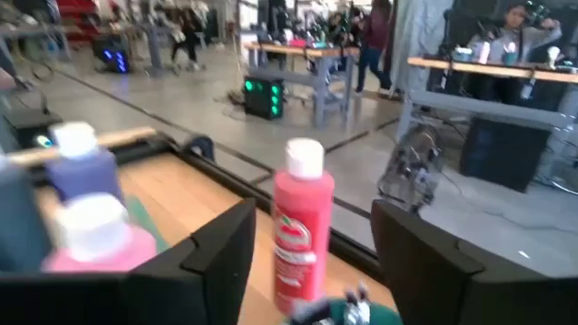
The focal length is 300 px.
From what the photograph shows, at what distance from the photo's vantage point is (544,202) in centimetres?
210.6

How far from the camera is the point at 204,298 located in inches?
2.32

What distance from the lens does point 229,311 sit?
7.6cm

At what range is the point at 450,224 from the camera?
1.846 metres

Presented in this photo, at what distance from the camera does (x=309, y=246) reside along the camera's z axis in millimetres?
247

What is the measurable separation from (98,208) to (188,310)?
0.122 m

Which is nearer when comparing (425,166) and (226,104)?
(425,166)

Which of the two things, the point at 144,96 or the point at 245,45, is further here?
the point at 144,96

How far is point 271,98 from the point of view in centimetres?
351.2

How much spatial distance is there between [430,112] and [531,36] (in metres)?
0.972

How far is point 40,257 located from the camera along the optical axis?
24.9cm

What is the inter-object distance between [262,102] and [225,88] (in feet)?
5.199

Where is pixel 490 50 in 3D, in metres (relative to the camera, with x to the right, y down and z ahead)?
(1.630, -0.910, 2.399)

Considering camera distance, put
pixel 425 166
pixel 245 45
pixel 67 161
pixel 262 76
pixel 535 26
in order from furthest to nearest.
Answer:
pixel 245 45
pixel 262 76
pixel 535 26
pixel 425 166
pixel 67 161

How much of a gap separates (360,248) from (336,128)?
10.378 feet

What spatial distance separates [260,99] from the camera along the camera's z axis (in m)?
3.599

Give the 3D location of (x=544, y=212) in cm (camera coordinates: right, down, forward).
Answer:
(171.6, 33.4, 199.6)

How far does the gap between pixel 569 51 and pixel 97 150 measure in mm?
3224

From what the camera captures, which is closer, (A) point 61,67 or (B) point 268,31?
(B) point 268,31

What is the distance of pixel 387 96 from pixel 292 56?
1.861 meters

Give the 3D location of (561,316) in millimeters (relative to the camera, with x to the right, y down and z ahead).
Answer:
(37, 21, 41)

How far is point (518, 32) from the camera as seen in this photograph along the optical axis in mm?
2465

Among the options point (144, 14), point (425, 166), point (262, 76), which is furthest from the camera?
point (144, 14)
